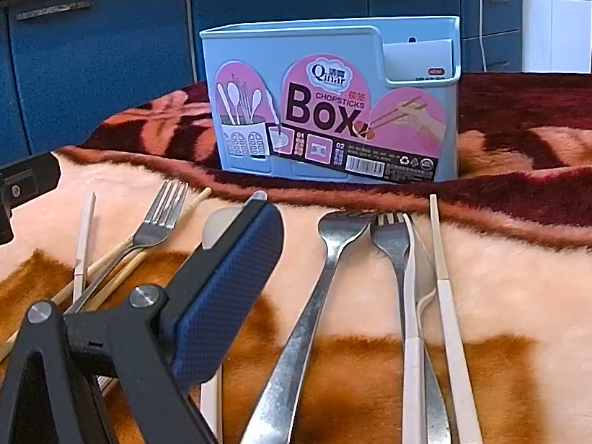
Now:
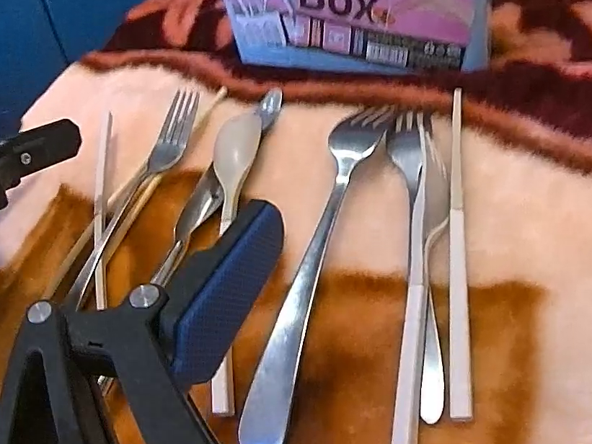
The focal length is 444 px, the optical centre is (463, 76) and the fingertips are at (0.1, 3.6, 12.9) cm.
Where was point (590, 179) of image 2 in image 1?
[563, 254]
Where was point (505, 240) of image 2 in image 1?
[491, 304]
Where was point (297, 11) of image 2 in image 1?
[283, 122]
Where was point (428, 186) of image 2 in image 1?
[416, 261]
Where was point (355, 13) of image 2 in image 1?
[337, 126]
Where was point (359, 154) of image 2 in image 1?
[347, 238]
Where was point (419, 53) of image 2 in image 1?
[395, 165]
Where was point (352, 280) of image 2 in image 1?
[346, 343]
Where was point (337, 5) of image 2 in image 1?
[321, 117]
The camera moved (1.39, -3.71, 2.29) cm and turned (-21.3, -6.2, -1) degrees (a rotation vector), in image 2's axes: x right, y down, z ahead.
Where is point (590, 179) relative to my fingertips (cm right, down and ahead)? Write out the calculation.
Same point in image 1: (563, 254)
Lens distortion: too large to triangulate
Depth by eye ≈ 19.5 cm
Right of the camera ≈ 5.9 cm
Down from the camera ≈ 4.8 cm
Offset = (right, down, depth) − fingertips = (5.9, 4.8, 19.5) − (0.1, 3.6, 12.9) = (5.8, 1.2, 6.6) cm
Between the fingers? no
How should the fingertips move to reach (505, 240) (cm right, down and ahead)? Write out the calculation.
Same point in image 1: (491, 304)
Lens distortion: too large to triangulate
Depth by eye ≈ 17.1 cm
Right of the camera ≈ 1.7 cm
Down from the camera ≈ 6.7 cm
Offset = (right, down, depth) − fingertips = (1.7, 6.7, 17.1) − (0.1, 3.6, 12.9) = (1.6, 3.1, 4.2) cm
Between the fingers? no
